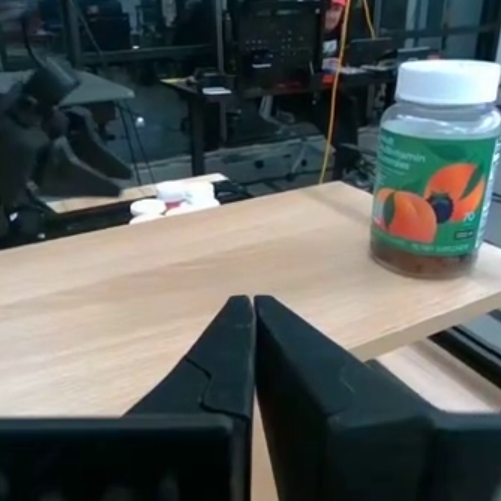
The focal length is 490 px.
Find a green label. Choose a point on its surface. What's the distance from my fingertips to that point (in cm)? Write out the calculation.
Where the fingertips would meet: at (260, 314), depth ≈ 10.9 cm
Green label: at (438, 167), depth ≈ 25.9 cm
Ahead = object depth - fingertip depth = 25.9 - 10.9 = 15.0 cm
Right of the fingertips ≈ 10.9 cm
Down from the fingertips ≈ -5.2 cm
Straight-line distance = sqrt(ahead^2 + right^2 + down^2) = sqrt(15.0^2 + 10.9^2 + (-5.2)^2) = 19.3 cm
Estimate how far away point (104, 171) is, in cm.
49.0
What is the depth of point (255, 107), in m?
2.467
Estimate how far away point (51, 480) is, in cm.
3.6
